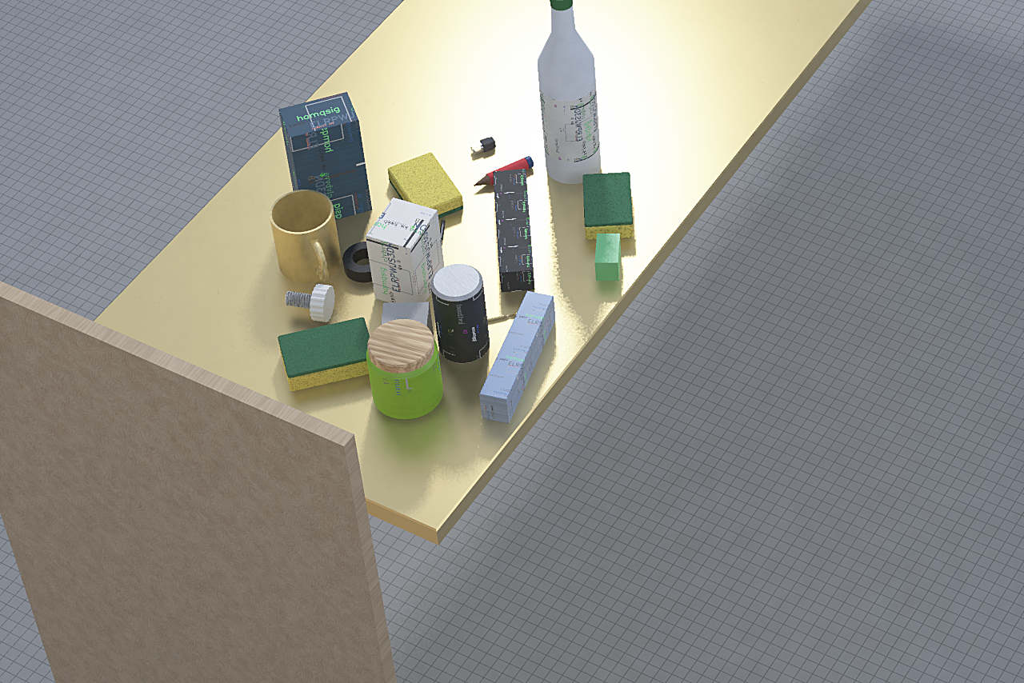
Taking the box at (514, 230) as the closer one, how much farther is the surface at (682, 556)? Use meters. Leave out the unit. Answer: 0.75
Taking the surface at (306, 677) as the closer one, how much farther is the surface at (932, 393)? Use meters. Leave out the unit. Answer: 1.14
Which is the more distant of the sponge at (607, 204) and the surface at (924, 39)? Answer: surface at (924, 39)
Say the depth of the surface at (258, 138). Use meters. Leave out the unit. Answer: 5.05
The surface at (306, 677) to the surface at (682, 556), how far? Use meters. Leave out the unit. Answer: 1.08
